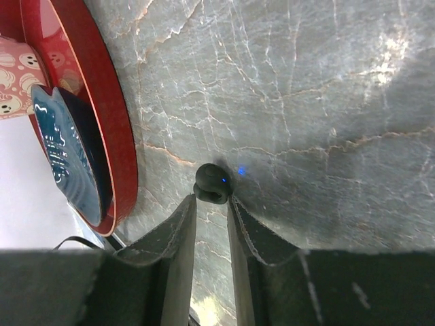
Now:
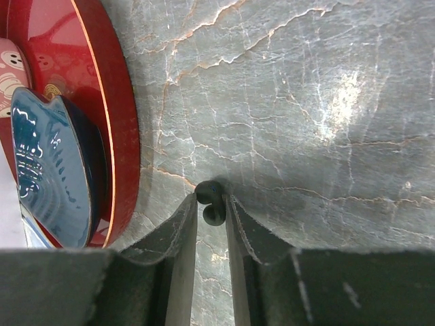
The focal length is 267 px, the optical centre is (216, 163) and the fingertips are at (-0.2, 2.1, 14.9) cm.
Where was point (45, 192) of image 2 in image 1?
[73, 176]
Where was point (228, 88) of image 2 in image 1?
[181, 58]
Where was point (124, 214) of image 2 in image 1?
[129, 190]
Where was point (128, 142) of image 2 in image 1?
[117, 123]
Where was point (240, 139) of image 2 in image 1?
[199, 106]
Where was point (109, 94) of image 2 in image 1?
[90, 81]
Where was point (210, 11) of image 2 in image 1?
out of view
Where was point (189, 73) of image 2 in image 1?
[151, 50]
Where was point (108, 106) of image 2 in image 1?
[91, 92]
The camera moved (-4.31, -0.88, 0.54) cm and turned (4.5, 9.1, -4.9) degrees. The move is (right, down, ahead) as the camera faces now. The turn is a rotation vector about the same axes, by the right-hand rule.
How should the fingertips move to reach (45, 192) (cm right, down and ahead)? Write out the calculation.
Match in image 1: (73, 176)
Lens distortion: small
Corrected for the turn = (73, 176) rotated by (-4.5, -9.1, 4.9) degrees = (10, 184)
Shift in x = 10 - 45 = -35 px
Pixels from centre = 10 - 216 = -206 px
Depth = (focal length · move right - pixels from centre · move ahead) / shift = (267 · (-4.31) - (-206) · 0.54) / (-35) = (-1150.77 - (-111.24)) / (-35) = -1039.53 / (-35) = 29.7 cm
Right of the camera ≈ -19.3 cm
Down from the camera ≈ 3.3 cm
Offset = (right, down, depth) - fingertips = (-19.3, 3.3, 29.7) - (-0.2, 2.1, 14.9) = (-19.1, 1.2, 14.8) cm
Between the fingers? no
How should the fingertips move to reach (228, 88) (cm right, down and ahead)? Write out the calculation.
Match in image 1: (181, 58)
Lens distortion: small
Corrected for the turn = (181, 58) rotated by (-4.5, -9.1, 4.9) degrees = (147, 74)
Shift in x = 147 - 228 = -81 px
Pixels from centre = 147 - 216 = -69 px
Depth = (focal length · move right - pixels from centre · move ahead) / shift = (267 · (-4.31) - (-69) · 0.54) / (-81) = (-1150.77 - (-37.26)) / (-81) = -1113.51 / (-81) = 13.7 cm
Right of the camera = (x - centre x) · depth / focal length = (228 - 216) · 13.7 / 267 = 0.6 cm
Down from the camera = (y - centre y) · depth / focal length = (88 - 163) · 13.7 / 267 = -3.8 cm
Offset = (right, down, depth) - fingertips = (0.6, -3.8, 13.7) - (-0.2, 2.1, 14.9) = (0.8, -5.9, -1.2) cm
Between the fingers? no
